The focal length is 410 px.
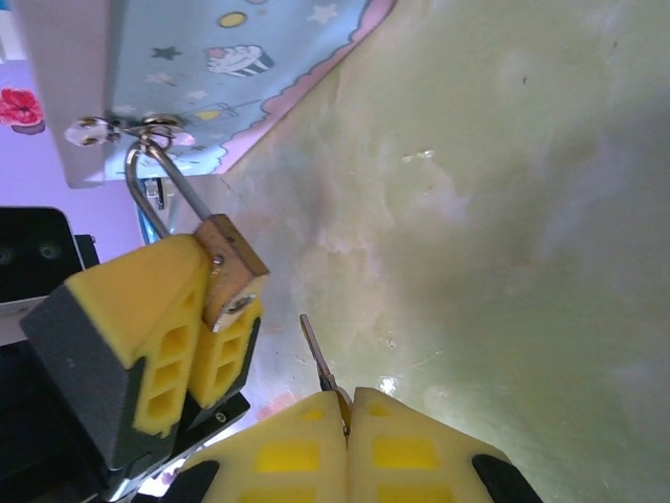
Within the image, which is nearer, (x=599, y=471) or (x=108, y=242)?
(x=599, y=471)

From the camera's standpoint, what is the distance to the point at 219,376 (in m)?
0.152

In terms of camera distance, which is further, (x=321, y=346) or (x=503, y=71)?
(x=321, y=346)

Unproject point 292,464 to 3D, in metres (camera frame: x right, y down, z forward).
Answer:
(-0.008, 0.037, 0.070)

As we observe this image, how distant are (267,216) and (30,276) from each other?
0.101 meters

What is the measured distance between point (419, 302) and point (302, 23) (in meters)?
0.075

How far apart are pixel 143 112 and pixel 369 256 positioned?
8.2 cm

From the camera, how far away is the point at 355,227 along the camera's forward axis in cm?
12.7

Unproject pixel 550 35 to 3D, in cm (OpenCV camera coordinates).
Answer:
(3.5, -3.6, 6.7)

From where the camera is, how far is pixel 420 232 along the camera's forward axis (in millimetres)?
102

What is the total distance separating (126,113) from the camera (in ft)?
0.403

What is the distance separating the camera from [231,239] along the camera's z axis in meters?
0.124

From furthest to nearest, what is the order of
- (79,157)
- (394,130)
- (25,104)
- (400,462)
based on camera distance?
(25,104) > (79,157) > (394,130) > (400,462)

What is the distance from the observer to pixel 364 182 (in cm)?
11.9

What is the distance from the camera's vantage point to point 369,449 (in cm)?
6.7

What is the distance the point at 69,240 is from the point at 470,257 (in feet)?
0.600

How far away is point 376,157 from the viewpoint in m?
0.112

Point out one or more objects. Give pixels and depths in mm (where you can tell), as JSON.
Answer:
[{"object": "thin silver shackle", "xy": [180, 182], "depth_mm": 134}, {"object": "tiny thin dark-grey metal key", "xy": [321, 365]}]
